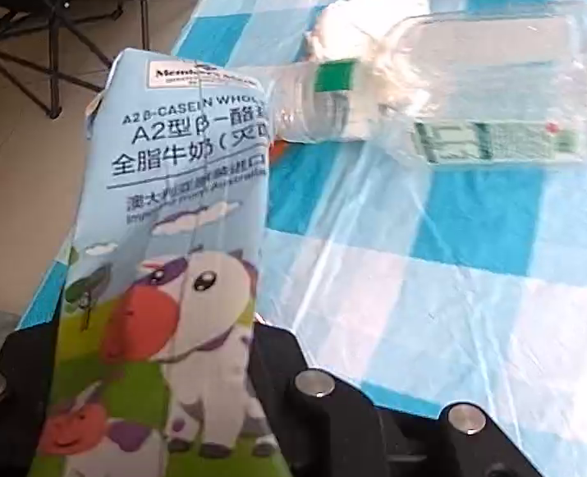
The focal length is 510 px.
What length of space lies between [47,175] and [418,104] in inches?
48.17

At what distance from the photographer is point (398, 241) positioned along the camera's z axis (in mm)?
224

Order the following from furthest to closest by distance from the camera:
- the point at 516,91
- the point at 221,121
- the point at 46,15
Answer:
the point at 46,15 > the point at 516,91 > the point at 221,121

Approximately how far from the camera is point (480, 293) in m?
0.197

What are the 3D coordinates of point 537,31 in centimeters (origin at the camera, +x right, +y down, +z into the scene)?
(10.1, -7.4, 17.1)

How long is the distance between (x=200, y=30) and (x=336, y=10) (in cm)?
16.8

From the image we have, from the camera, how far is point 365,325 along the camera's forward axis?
0.212 metres

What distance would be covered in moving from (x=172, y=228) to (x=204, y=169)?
0.50 inches

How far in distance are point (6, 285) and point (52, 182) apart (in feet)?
0.964

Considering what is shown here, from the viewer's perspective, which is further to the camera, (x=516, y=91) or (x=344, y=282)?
(x=344, y=282)

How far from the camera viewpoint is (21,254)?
3.569ft

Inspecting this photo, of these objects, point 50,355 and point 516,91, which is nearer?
point 50,355

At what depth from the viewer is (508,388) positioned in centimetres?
17.4

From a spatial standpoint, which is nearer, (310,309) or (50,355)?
(50,355)

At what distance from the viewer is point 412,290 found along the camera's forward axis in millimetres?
211

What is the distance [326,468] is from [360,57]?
7.38 inches

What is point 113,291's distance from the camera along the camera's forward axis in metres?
0.081

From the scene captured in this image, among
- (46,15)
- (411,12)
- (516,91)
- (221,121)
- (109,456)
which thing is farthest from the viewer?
(46,15)

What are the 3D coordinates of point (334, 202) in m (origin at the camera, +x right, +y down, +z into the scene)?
(0.020, -0.017, 0.248)

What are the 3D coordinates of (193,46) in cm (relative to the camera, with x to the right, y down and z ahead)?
(-7.3, -14.7, 36.1)

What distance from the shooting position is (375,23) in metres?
0.229

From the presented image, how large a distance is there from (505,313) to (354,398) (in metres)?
0.129

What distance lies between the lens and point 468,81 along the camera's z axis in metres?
0.179
